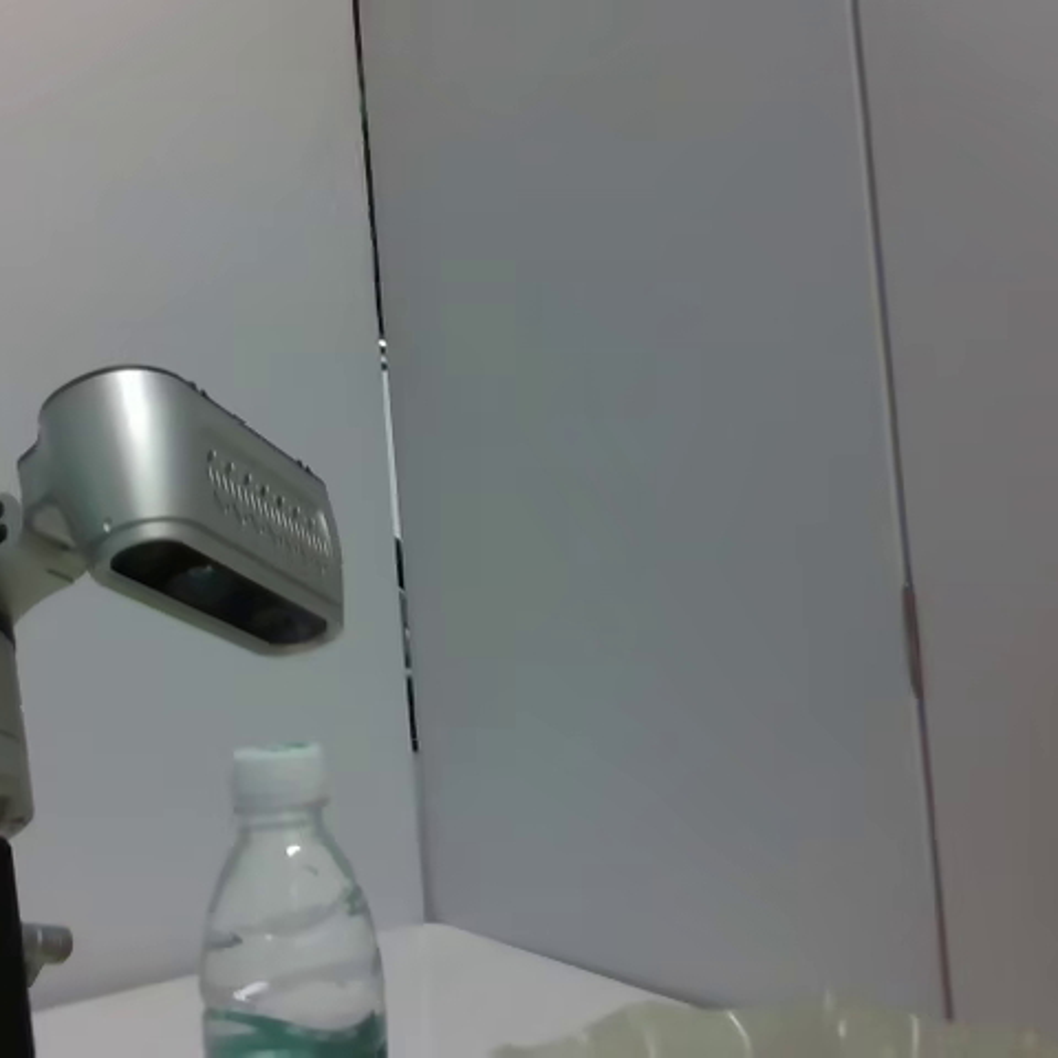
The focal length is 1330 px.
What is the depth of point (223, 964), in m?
0.43
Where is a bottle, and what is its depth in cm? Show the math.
Position in the image: (294, 929)
Endpoints: (209, 907), (363, 900)
Size in pixels = sqrt((363 - 209)^2 + (907 - 900)^2) = 154 px
True size: about 5.1 cm
Distance = focal length * true size / size in pixels = 1330 * 5.1 / 154 = 44.0 cm
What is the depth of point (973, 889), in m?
0.56
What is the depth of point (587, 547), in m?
0.76
